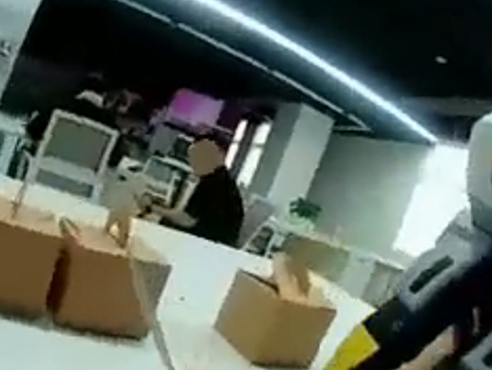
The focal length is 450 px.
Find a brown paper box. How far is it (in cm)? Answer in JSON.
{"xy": [274, 326], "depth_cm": 47.1}
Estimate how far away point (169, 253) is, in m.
0.901
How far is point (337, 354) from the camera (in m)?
0.203
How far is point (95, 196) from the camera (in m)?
2.829
